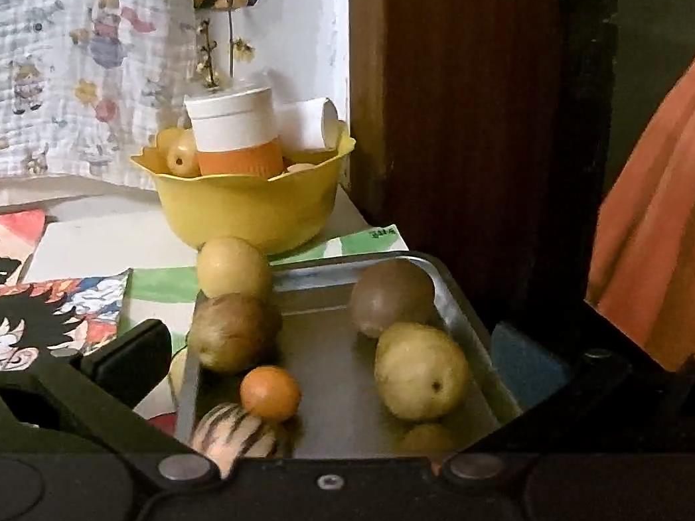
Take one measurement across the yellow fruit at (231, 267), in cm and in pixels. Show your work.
True span ≈ 5.5 cm
Edge pixels: (196, 266), (269, 269)
Apparent span = sqrt((269 - 196)^2 + (269 - 266)^2) = 73 px
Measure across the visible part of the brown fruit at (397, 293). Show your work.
True span ≈ 6.1 cm
Edge pixels: (348, 308), (433, 283)
Apparent span = sqrt((433 - 348)^2 + (308 - 283)^2) = 89 px
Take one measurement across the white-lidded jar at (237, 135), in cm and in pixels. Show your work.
True span ≈ 7.5 cm
Edge pixels: (195, 142), (277, 129)
Apparent span = sqrt((277 - 195)^2 + (142 - 129)^2) = 83 px
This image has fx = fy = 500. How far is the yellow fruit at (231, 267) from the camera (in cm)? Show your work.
Depth = focal length * true span / apparent span = 500 * 5.5 / 73 = 37.7 cm
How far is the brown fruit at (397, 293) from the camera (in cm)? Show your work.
Depth = focal length * true span / apparent span = 500 * 6.1 / 89 = 34.3 cm
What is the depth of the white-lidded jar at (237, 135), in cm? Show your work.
Depth = focal length * true span / apparent span = 500 * 7.5 / 83 = 45.2 cm
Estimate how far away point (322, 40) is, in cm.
56.7
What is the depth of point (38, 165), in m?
0.497
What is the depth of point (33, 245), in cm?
49.2
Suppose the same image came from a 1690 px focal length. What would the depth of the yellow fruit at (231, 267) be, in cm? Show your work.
Depth = focal length * true span / apparent span = 1690 * 5.5 / 73 = 127.3 cm
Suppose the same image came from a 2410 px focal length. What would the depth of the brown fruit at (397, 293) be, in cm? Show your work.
Depth = focal length * true span / apparent span = 2410 * 6.1 / 89 = 165.2 cm
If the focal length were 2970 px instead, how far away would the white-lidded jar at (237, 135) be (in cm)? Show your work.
Depth = focal length * true span / apparent span = 2970 * 7.5 / 83 = 268.4 cm
